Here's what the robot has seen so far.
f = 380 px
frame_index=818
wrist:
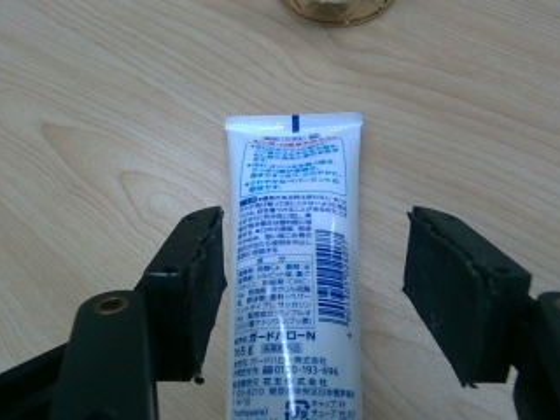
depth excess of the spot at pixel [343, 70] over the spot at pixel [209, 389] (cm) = 5
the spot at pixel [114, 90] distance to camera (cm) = 20
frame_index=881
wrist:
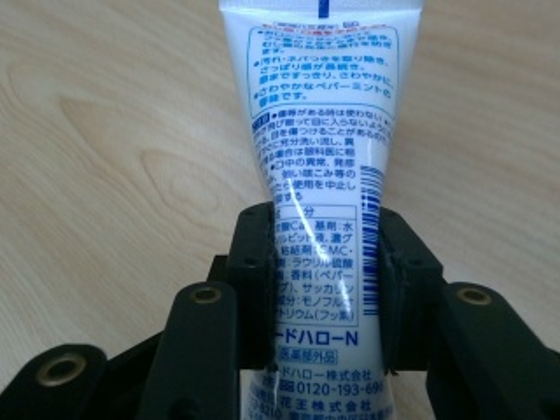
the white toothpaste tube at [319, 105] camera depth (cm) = 9
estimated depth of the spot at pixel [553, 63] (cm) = 15
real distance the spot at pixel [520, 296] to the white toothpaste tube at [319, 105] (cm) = 10
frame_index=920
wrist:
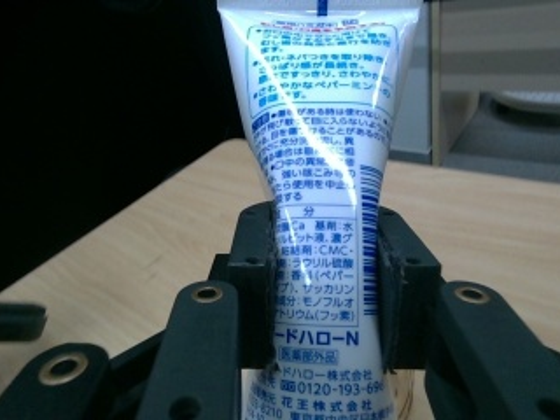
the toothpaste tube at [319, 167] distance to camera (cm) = 9
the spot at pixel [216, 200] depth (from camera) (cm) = 52
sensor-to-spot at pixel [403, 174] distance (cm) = 47
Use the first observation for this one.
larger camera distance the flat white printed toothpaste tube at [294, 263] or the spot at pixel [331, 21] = spot at pixel [331, 21]
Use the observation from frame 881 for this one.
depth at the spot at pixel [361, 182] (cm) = 9
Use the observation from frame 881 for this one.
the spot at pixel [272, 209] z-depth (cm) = 10
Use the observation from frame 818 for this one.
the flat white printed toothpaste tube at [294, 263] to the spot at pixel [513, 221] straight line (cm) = 9
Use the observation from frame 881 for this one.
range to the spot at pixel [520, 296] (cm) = 13
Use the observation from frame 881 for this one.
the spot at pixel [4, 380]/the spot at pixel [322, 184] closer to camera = spot at pixel [322, 184]
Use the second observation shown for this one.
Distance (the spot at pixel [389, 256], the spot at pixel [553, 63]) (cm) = 13
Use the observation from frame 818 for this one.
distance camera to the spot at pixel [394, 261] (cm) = 15
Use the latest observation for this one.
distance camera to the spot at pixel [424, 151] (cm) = 148
